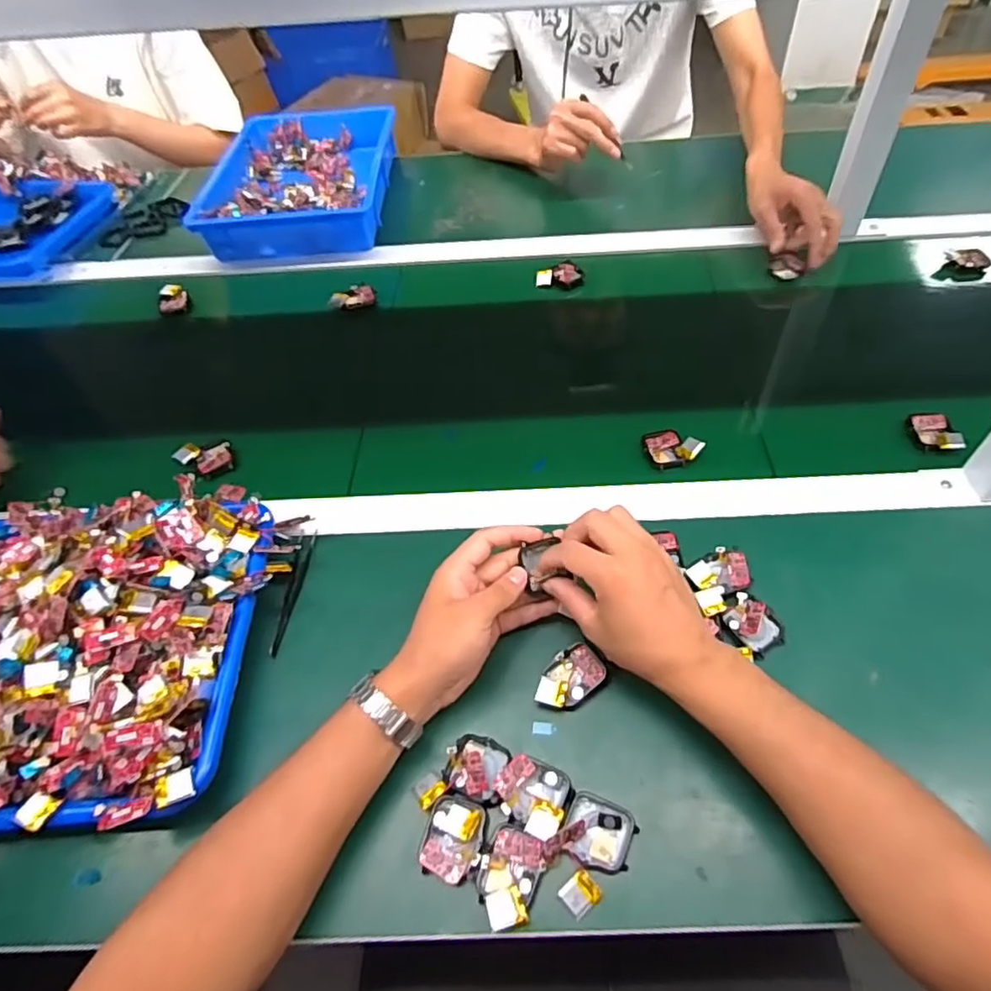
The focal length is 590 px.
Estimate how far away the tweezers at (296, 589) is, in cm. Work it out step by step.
Edge pixels: (311, 534), (272, 658)
Actual size across the line of sight ≈ 11.1 cm
Size in the image = √((311 − 272)² + (658 − 534)²) = 130 px
Distance = focal length × actual size ÷ size in the image = 590 × 11.1 ÷ 130 = 50.4 cm
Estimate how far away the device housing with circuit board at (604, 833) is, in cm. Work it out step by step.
Edge pixels: (607, 800), (586, 867)
Actual size across the line of sight ≈ 4.7 cm
Size in the image = √((607 − 586)² + (867 − 800)²) = 70 px
Distance = focal length × actual size ÷ size in the image = 590 × 4.7 ÷ 70 = 39.6 cm
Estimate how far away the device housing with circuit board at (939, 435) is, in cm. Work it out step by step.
Edge pixels: (909, 435), (961, 434)
Actual size across the line of sight ≈ 5.0 cm
Size in the image = √((961 − 909)² + (435 − 434)²) = 52 px
Distance = focal length × actual size ÷ size in the image = 590 × 5.0 ÷ 52 = 56.7 cm
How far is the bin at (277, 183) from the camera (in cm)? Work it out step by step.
Edge pixels: (192, 201), (388, 186)
Actual size across the line of sight ≈ 30.4 cm
Size in the image = √((388 − 192)² + (201 − 186)²) = 197 px
Distance = focal length × actual size ÷ size in the image = 590 × 30.4 ÷ 197 = 91.0 cm
